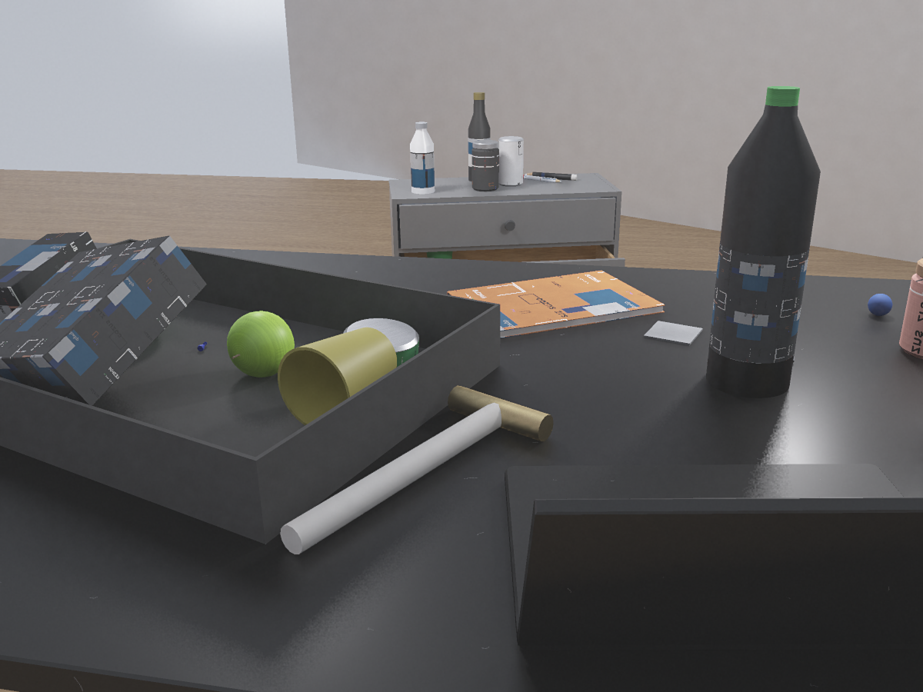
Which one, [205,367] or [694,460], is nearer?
[694,460]

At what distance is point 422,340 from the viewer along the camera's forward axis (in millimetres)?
1045

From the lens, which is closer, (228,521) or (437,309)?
(228,521)

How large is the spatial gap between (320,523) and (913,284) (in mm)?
735

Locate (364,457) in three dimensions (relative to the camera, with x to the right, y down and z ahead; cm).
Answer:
(-8.8, 10.1, 78.9)

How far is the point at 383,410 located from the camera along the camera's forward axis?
31.60 inches

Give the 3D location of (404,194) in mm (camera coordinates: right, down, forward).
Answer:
(-147, -389, 2235)

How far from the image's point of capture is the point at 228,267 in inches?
46.00

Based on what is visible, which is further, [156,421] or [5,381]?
[156,421]

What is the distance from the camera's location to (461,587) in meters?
0.63

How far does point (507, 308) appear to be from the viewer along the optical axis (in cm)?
115.4

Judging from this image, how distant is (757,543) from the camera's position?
1.413 feet

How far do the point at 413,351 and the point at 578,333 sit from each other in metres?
0.24

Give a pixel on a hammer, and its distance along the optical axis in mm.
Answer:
[416, 464], 758 mm

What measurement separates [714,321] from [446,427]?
311 millimetres

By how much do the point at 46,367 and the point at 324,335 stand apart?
1.196 feet

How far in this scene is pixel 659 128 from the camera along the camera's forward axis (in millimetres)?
4399

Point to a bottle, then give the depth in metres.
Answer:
[764, 254], 0.862 metres

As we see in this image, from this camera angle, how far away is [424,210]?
2.19 m
